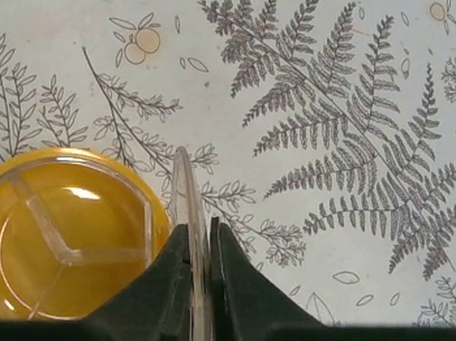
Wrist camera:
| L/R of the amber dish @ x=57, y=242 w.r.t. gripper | left |
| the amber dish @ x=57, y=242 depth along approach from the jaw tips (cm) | 1.5 |
